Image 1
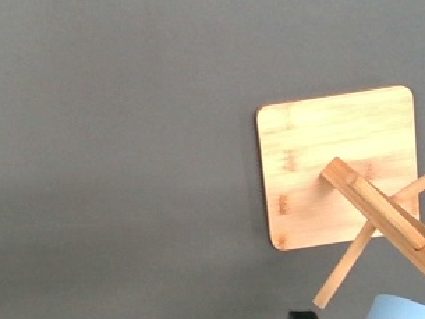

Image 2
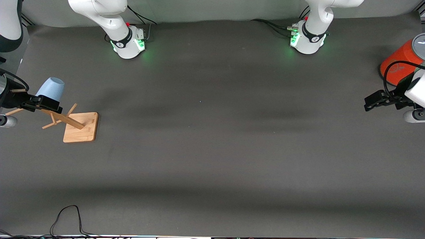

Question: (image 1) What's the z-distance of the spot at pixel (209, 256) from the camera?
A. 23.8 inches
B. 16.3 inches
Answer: A

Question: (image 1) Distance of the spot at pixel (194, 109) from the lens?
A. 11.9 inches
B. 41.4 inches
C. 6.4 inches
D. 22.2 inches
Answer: D

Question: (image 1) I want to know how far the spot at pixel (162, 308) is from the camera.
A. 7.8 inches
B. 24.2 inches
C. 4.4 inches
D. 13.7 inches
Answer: B

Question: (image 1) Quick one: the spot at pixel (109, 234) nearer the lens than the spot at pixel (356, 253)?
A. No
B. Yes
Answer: A

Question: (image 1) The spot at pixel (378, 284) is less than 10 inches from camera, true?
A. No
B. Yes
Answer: A

